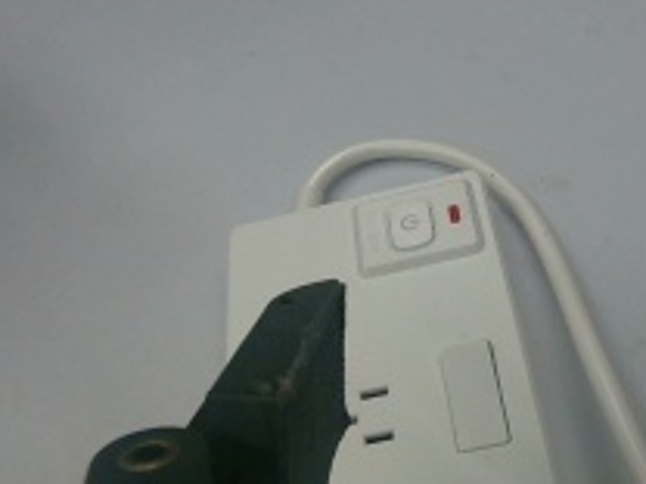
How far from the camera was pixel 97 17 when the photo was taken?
1.255ft

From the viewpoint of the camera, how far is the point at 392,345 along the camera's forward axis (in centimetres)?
18.6

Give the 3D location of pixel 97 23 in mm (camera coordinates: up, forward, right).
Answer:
(111, 379, -112)

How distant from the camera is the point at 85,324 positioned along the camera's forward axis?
0.261 metres

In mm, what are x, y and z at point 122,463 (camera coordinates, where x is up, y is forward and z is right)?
(-22, 69, -19)

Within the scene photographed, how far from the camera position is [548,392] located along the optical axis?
0.614ft

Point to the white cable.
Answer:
(591, 352)

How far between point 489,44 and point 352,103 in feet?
0.204

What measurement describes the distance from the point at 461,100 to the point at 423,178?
0.041m

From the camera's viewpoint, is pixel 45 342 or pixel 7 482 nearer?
pixel 7 482

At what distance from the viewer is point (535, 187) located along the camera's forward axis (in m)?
0.231

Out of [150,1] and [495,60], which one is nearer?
[495,60]

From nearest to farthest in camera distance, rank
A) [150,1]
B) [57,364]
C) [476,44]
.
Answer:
1. [57,364]
2. [476,44]
3. [150,1]

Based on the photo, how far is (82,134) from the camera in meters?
0.328

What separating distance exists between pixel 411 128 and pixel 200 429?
0.685ft

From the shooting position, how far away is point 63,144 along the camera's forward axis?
0.329 metres

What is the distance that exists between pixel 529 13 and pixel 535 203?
4.02 inches

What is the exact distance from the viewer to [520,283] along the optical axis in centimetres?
21.1
